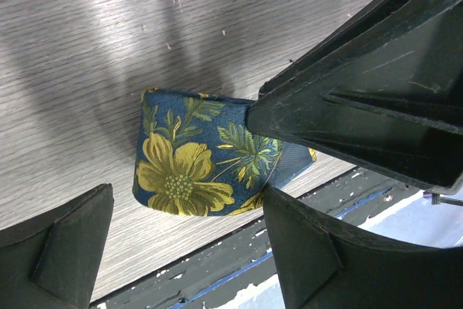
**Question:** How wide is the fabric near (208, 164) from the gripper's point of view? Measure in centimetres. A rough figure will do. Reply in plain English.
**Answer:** In reality, the fabric near (208, 164) is 6 centimetres wide.

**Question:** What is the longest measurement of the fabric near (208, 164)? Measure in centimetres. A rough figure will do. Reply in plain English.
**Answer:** The overall length of the fabric near (208, 164) works out to 9 centimetres.

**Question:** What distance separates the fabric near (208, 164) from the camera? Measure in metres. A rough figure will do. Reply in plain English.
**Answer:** The depth of the fabric near (208, 164) is 0.13 metres.

